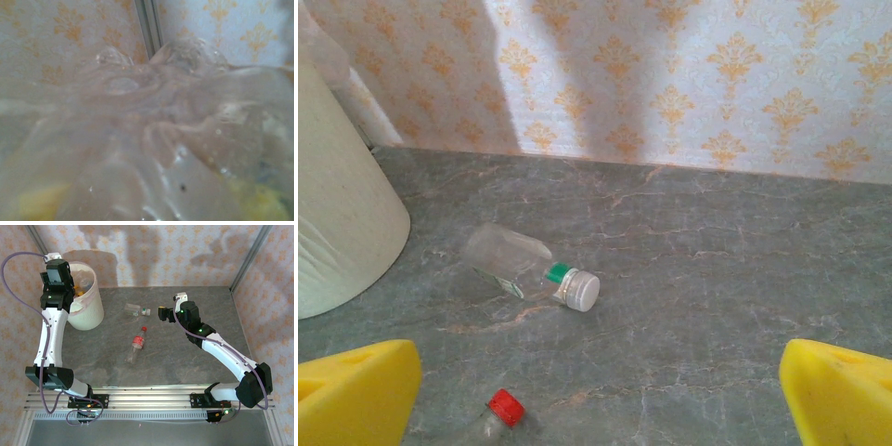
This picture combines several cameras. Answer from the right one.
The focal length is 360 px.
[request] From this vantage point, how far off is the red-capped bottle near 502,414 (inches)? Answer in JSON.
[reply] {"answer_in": 11.9}
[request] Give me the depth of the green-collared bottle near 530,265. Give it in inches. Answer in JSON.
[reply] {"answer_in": 15.1}
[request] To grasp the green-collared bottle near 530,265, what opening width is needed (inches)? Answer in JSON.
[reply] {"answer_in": 2.5}
